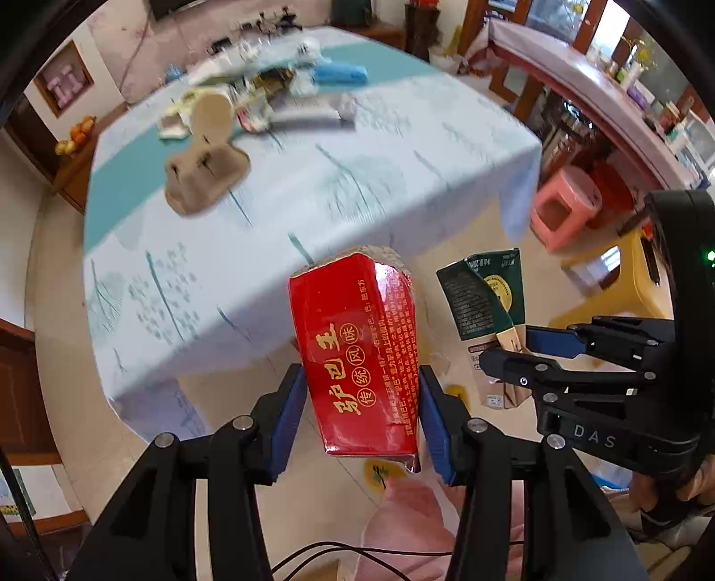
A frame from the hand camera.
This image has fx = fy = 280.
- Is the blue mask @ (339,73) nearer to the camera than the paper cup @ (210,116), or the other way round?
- The paper cup, it seems.
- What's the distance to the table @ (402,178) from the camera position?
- About 25.8 centimetres from the camera.
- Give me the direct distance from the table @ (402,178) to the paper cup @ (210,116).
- Just about 24.2 centimetres.
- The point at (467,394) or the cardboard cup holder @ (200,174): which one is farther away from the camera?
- I'd go with the point at (467,394).
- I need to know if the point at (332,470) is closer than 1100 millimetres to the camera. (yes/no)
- yes
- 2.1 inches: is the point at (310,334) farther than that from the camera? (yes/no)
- yes
